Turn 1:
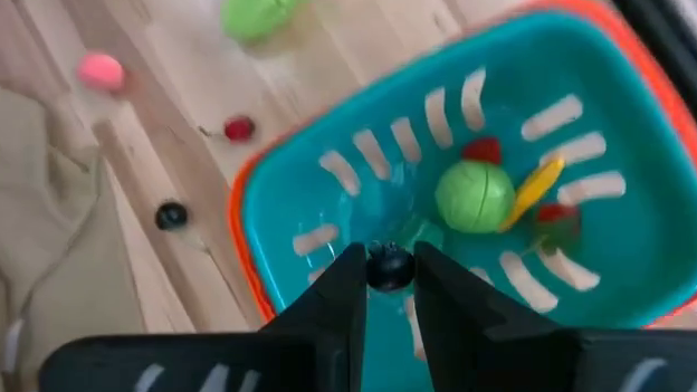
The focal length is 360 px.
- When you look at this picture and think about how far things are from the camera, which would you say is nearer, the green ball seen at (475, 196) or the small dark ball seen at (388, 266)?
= small dark ball
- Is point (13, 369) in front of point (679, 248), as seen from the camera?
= No
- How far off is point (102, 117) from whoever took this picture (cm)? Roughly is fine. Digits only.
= 32
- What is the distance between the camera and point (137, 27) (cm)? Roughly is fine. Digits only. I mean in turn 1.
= 31
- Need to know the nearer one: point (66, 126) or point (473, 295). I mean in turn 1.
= point (473, 295)
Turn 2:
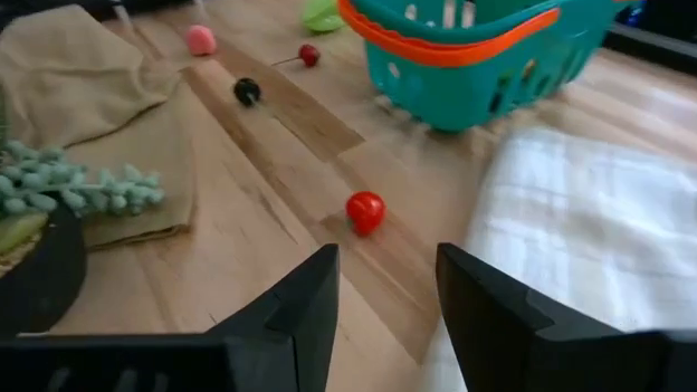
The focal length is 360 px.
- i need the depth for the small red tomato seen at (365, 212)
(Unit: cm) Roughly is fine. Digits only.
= 22
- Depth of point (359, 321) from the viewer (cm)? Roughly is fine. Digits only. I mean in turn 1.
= 7
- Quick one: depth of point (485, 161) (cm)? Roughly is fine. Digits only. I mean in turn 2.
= 28
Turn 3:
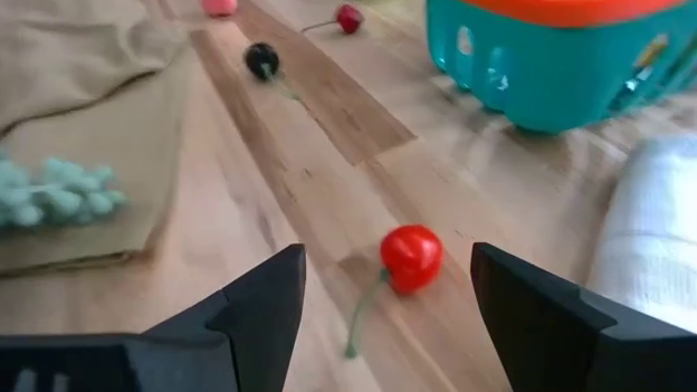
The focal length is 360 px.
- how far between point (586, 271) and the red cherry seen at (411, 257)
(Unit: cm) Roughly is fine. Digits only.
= 8
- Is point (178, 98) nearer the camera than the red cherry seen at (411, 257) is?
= No
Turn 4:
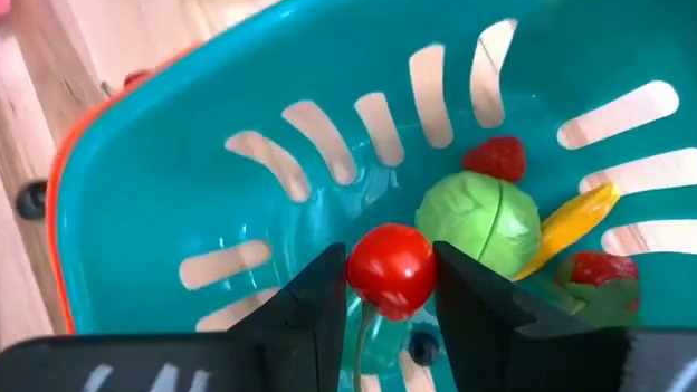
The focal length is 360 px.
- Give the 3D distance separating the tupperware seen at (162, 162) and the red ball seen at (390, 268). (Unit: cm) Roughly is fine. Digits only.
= 9
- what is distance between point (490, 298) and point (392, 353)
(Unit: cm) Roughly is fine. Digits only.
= 12
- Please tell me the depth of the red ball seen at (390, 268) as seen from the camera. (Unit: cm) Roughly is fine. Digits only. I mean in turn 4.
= 9
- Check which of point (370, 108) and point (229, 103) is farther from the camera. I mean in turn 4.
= point (370, 108)
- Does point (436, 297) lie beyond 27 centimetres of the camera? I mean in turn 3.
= No
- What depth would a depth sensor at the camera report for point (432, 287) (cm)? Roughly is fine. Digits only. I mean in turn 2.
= 20
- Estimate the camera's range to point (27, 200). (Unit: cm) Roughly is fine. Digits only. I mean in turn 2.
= 17
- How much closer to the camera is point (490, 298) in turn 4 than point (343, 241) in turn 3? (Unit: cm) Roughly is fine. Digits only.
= 9
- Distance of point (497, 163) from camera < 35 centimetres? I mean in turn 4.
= Yes
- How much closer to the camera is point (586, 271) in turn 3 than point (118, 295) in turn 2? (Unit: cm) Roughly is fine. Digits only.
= 6
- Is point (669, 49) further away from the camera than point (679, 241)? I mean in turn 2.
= Yes
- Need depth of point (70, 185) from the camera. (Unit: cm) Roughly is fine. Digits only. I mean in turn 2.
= 18
